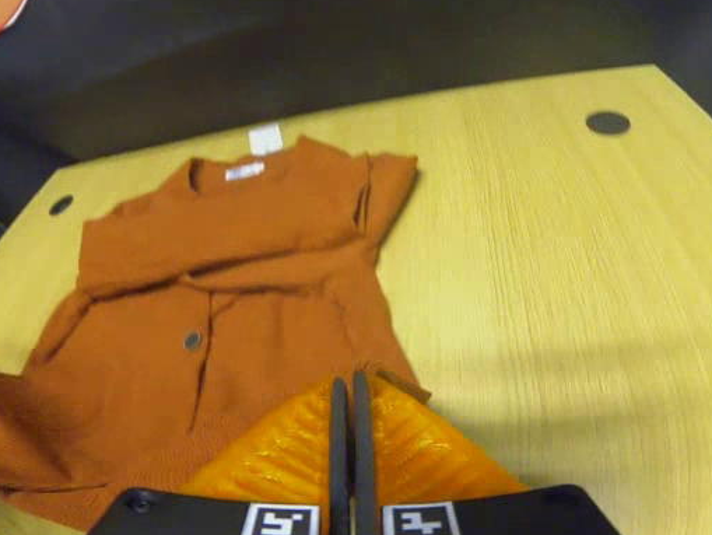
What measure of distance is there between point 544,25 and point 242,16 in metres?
0.398

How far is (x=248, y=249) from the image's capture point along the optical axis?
40.0 centimetres

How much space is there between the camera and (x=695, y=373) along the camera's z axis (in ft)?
0.781

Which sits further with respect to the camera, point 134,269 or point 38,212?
point 38,212

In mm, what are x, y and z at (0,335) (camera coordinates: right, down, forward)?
(-453, 126, 440)

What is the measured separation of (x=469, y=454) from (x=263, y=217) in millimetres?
368

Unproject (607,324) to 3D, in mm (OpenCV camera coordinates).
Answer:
(183, 55, 291)

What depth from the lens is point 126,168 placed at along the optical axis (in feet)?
2.154

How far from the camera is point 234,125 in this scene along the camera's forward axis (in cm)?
64.5

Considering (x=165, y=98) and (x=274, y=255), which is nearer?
(x=274, y=255)

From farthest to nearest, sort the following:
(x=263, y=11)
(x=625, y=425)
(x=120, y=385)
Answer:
(x=263, y=11)
(x=120, y=385)
(x=625, y=425)

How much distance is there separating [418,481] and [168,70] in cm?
64.8

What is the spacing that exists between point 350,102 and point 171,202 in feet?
0.985

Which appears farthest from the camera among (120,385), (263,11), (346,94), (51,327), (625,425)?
(346,94)

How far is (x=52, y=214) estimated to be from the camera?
61.8 cm

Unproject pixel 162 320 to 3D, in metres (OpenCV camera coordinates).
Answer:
(-0.177, 0.061, 0.387)

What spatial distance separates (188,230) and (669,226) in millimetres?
465

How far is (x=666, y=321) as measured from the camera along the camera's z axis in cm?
27.4

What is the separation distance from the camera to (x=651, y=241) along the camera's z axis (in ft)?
1.062

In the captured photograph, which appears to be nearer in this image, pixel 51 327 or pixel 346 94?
pixel 51 327

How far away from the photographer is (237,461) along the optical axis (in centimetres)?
10.0

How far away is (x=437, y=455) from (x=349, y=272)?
0.276 metres

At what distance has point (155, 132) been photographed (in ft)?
2.149
